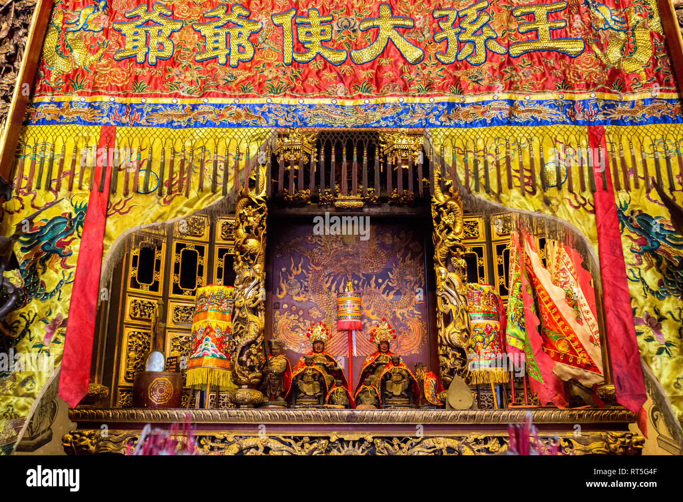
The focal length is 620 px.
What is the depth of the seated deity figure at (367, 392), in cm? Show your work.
Edges: (369, 377), (369, 408)
Actual size ≈ 27.0 cm
Size in pixels = 408 − 377 = 31 px
Depth = focal length × actual size ÷ size in pixels = 620 × 27.0 ÷ 31 = 540.0 cm
